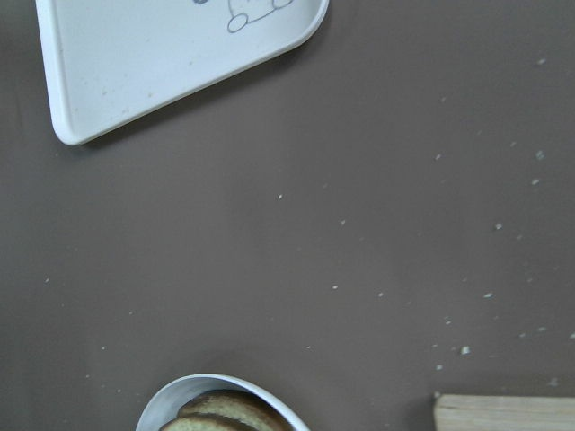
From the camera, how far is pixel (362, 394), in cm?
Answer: About 28.0 centimeters
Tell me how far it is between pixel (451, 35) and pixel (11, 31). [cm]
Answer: About 48.4 centimeters
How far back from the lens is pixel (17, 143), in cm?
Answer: About 47.1 centimeters
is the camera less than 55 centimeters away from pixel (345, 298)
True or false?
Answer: True
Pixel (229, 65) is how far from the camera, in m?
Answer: About 0.323 meters
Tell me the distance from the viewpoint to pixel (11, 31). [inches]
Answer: About 18.6 inches
